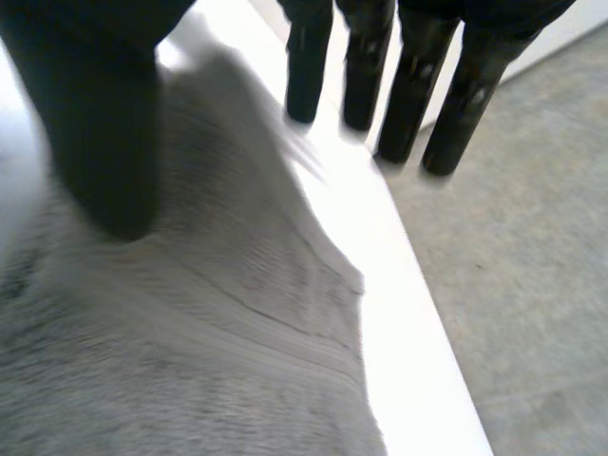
Question: Tell me the distance from the viewpoint to the spot at pixel <538, 394>. (Unit: millimetres)
Answer: 549 millimetres

Question: Locate the floor with one point.
Answer: <514, 265>

Question: Taking 300 millimetres as the threshold, is the spot at pixel <570, 252> beyond it from the camera?
Answer: yes

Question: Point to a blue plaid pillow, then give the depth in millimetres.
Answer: blue plaid pillow not visible

